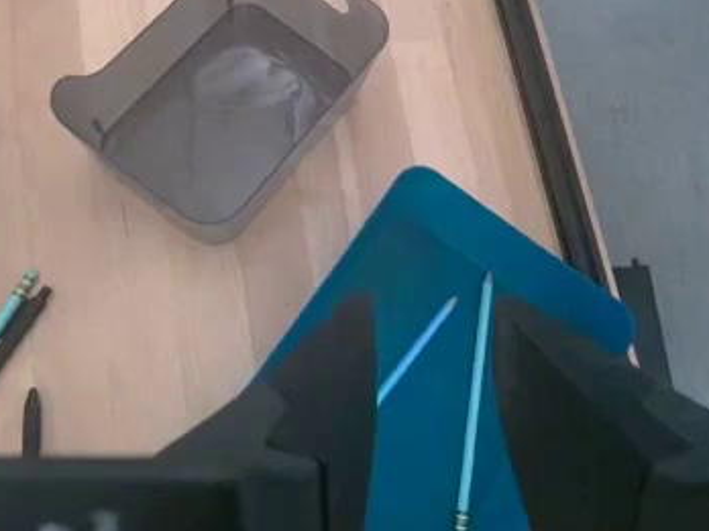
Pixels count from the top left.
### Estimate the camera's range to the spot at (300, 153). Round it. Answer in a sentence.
The spot at (300, 153) appears at a camera distance of 45 centimeters.

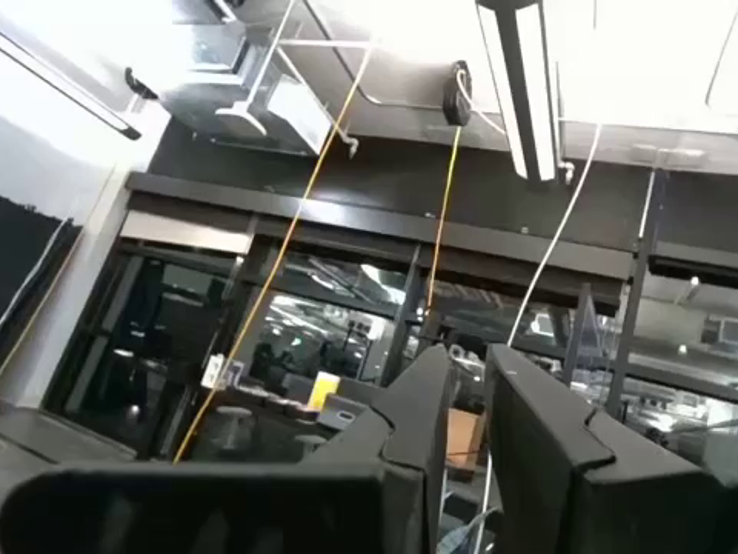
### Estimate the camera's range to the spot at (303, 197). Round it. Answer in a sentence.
The spot at (303, 197) appears at a camera distance of 404 centimeters.

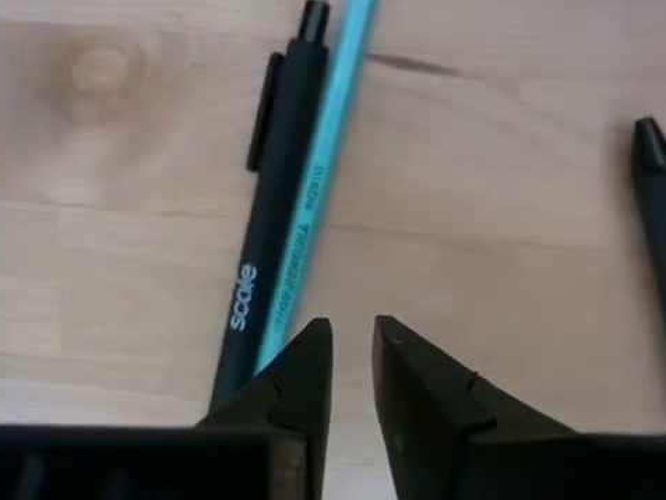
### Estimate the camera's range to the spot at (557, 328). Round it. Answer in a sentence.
The spot at (557, 328) appears at a camera distance of 13 centimeters.

